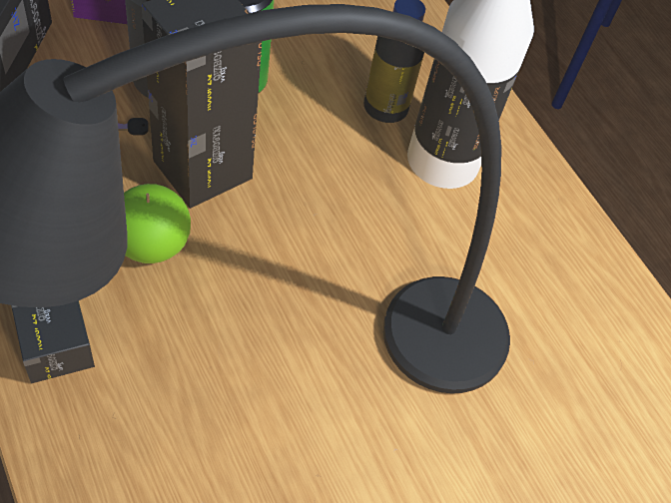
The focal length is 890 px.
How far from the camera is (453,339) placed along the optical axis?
77.4cm

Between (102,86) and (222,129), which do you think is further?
(222,129)

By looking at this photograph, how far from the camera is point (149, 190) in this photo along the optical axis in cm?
77.0

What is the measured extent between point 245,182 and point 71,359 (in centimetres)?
24.5

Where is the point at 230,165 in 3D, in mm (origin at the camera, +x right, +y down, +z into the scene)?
(-97, -80, 826)

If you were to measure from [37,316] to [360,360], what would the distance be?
10.52 inches

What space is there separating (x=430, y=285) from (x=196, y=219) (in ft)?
0.743

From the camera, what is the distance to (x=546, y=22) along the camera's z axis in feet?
7.924

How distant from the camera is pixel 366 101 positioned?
92.9 cm

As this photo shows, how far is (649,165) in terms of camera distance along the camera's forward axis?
2164 mm

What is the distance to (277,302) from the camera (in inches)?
31.30

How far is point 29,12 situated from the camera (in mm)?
887

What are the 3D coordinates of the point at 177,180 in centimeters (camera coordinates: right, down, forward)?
(-14.6, -6.6, 83.2)

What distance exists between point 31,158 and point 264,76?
54.4 centimetres

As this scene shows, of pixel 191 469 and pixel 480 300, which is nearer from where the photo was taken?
pixel 191 469

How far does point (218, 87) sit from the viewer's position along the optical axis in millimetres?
731
